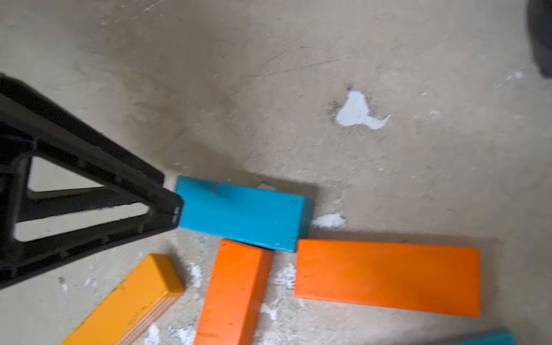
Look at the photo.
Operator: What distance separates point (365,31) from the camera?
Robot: 8.4 inches
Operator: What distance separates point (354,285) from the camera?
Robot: 6.5 inches
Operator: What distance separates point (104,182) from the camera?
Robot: 6.1 inches
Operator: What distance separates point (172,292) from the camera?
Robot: 8.6 inches
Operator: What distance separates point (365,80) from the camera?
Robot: 8.0 inches
